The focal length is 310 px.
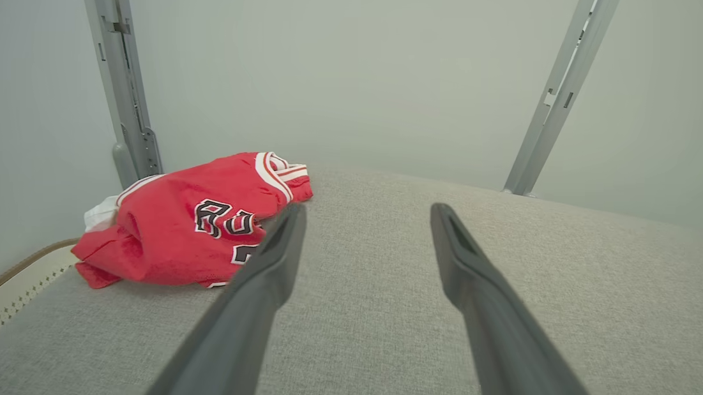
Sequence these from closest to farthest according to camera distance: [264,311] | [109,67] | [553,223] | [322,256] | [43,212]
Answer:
[264,311], [322,256], [553,223], [43,212], [109,67]

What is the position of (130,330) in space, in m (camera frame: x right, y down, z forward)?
(-0.167, 0.101, 0.232)

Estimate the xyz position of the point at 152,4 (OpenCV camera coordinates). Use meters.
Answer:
(-0.454, -0.440, 0.695)

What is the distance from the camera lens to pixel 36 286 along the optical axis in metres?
0.527

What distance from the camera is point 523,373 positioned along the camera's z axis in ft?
0.182

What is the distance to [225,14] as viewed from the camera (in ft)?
2.254

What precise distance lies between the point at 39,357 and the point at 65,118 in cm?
55.2

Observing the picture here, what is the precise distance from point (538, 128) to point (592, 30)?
219mm

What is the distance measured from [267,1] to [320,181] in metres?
0.478

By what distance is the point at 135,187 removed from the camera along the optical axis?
11.61 inches

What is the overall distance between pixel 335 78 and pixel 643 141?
0.742 metres

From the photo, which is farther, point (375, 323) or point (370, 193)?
point (370, 193)

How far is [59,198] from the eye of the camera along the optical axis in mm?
582

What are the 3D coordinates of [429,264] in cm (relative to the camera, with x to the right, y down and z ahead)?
(7.9, 6.8, 31.7)

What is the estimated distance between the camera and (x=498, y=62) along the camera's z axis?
0.664 m

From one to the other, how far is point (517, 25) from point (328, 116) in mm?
454

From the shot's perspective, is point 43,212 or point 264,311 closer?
point 264,311

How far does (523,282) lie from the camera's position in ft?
1.017

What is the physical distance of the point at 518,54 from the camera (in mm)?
651

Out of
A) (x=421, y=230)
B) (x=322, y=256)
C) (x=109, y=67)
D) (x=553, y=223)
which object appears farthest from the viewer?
(x=109, y=67)

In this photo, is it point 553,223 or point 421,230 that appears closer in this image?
point 421,230

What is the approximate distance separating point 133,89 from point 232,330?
91.5cm

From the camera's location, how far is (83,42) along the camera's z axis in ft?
1.931
